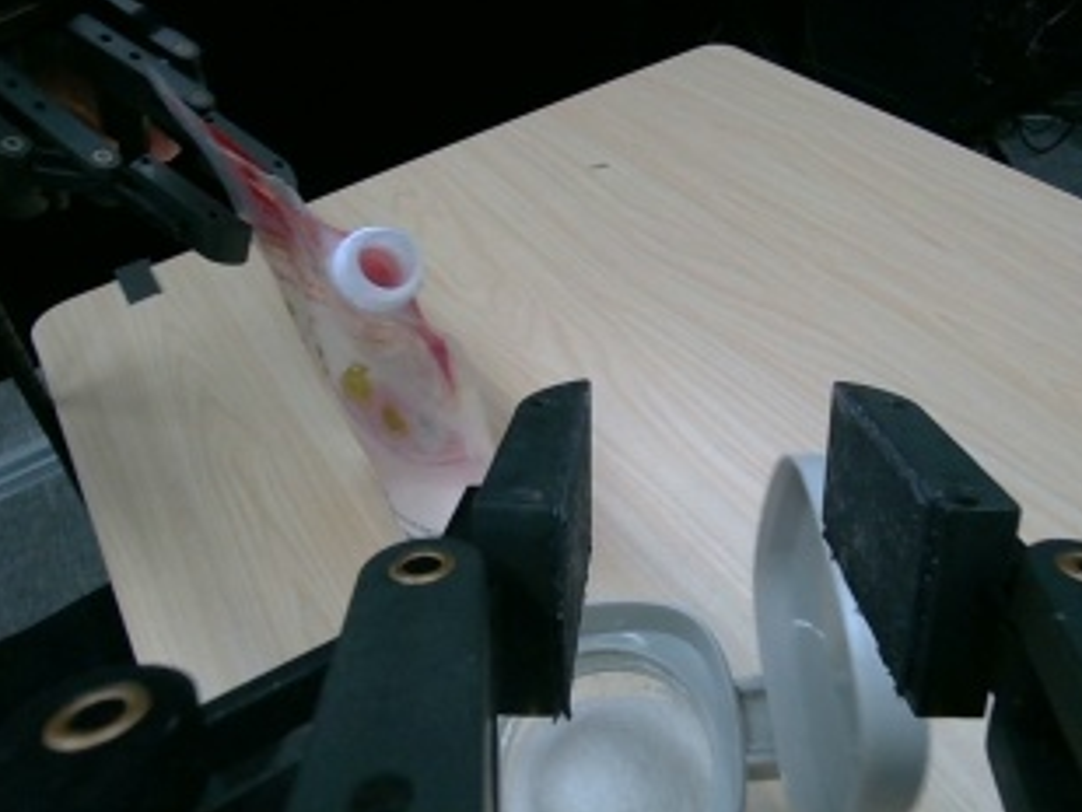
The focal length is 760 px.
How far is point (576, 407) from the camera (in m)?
0.095
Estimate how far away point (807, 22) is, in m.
1.483
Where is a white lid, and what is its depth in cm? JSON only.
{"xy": [376, 267], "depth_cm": 21.5}
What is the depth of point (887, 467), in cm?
8.3
